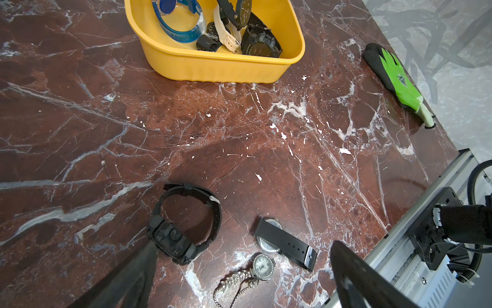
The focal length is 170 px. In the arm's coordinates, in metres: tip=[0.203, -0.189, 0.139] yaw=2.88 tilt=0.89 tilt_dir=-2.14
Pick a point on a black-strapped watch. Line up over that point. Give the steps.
Black-strapped watch: pixel (170, 240)
Spot straight below the gripper: (212, 237)
Error right in the picture ≈ -0.041 m
Error up in the picture ≈ 0.001 m
Picture right, in the arm's axes = (cos(yaw), sin(yaw)) = (cos(2.88), sin(2.88)) = (-0.966, 0.259)
Picture up, in the arm's axes = (-sin(yaw), cos(yaw)) = (-0.259, -0.966)
Move = error right * picture right + error up * picture up = -0.041 * (-0.966, 0.259) + 0.001 * (-0.259, -0.966) = (0.039, -0.012) m
New position = tip + move = (0.203, -0.189) + (0.039, -0.012) = (0.242, -0.201) m
Distance to move = sqrt(0.039^2 + (-0.012)^2) = 0.041 m
Lined up before moving (within 0.02 m)? 0.041 >= 0.02, so no
